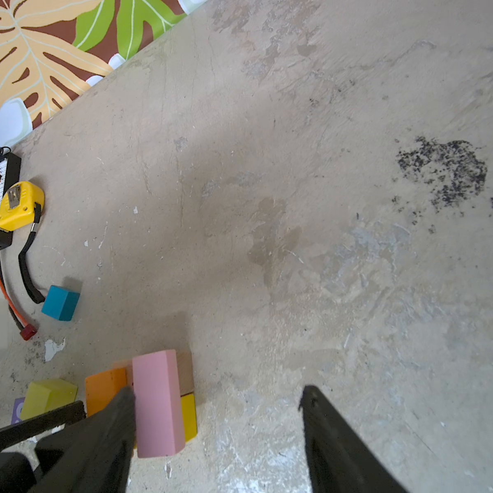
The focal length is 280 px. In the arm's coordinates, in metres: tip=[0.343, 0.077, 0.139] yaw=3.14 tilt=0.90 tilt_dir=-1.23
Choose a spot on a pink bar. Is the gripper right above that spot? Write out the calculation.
Pink bar: at (155, 377)
Spot straight below the gripper: (282, 378)
Offset right in the image ≈ -0.079 m
Offset up in the image ≈ 0.002 m
Image right, in the arm's axes = (cos(yaw), sin(yaw)) = (cos(3.14), sin(3.14)) = (-1.000, 0.002)
Image up, in the arm's axes = (-sin(yaw), cos(yaw)) = (-0.002, -1.000)
Move = offset right * image right + offset up * image up = -0.079 * (-1.000, 0.002) + 0.002 * (-0.002, -1.000) = (0.079, -0.002) m
Target = tip + move = (0.343, 0.077) + (0.079, -0.002) = (0.422, 0.075) m
Length of the move = sqrt(0.079^2 + (-0.002)^2) = 0.079 m
Lined up (within 0.02 m)? 0.079 >= 0.02, so no
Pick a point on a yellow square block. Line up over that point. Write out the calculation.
Yellow square block: at (49, 394)
Spot straight below the gripper: (282, 378)
Offset right in the image ≈ -0.198 m
Offset up in the image ≈ -0.013 m
Image right, in the arm's axes = (cos(yaw), sin(yaw)) = (cos(3.14), sin(3.14)) = (-1.000, 0.002)
Image up, in the arm's axes = (-sin(yaw), cos(yaw)) = (-0.002, -1.000)
Move = offset right * image right + offset up * image up = -0.198 * (-1.000, 0.002) + (-0.013) * (-0.002, -1.000) = (0.198, 0.013) m
Target = tip + move = (0.343, 0.077) + (0.198, 0.013) = (0.541, 0.090) m
Length of the move = sqrt(0.198^2 + 0.013^2) = 0.198 m
Lined up before moving (within 0.02 m)? 0.198 >= 0.02, so no
